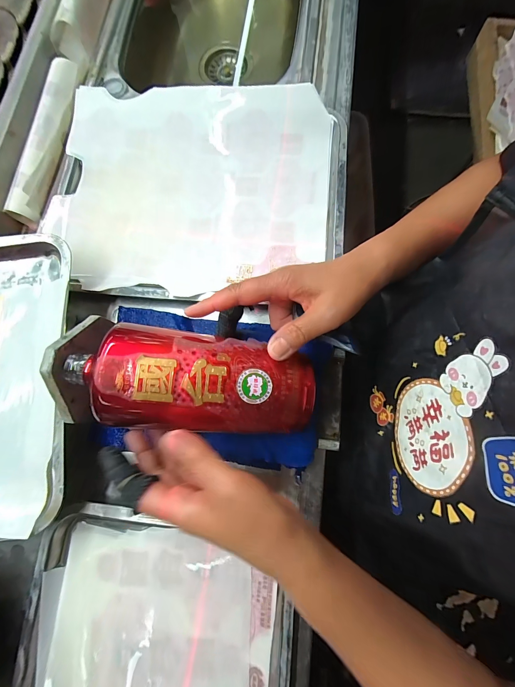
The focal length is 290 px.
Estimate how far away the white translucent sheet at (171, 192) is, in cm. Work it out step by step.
Edge pixels: (41, 223), (335, 221)
True span ≈ 38.8 cm
Apparent span = √((335 − 41)² + (223 − 221)²) = 294 px
Distance from the camera = focal length × true span ÷ apparent span = 290 × 38.8 ÷ 294 = 38.3 cm
